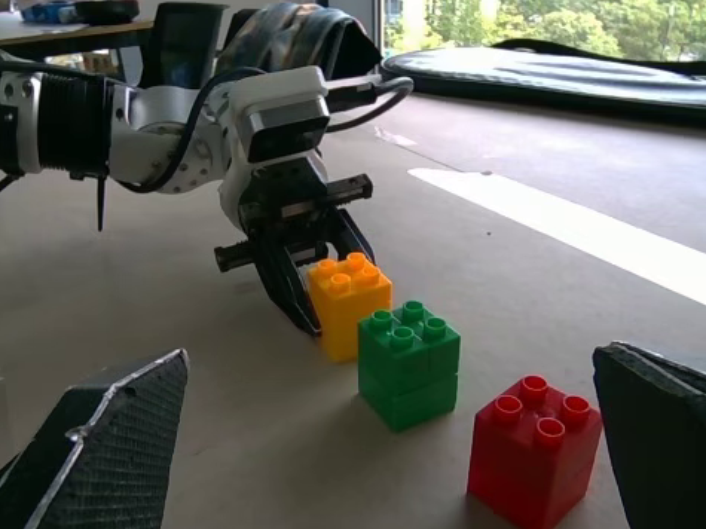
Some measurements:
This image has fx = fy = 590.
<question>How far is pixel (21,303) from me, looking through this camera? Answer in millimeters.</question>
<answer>335 millimeters</answer>
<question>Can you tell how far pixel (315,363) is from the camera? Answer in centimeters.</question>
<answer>28.2 centimeters</answer>
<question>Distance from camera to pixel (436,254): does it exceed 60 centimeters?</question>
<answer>No</answer>
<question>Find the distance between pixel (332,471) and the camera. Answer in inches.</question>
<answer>8.7 inches</answer>
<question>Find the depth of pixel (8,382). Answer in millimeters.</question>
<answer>277 millimeters</answer>
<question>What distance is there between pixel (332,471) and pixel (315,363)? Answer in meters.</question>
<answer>0.070 meters</answer>
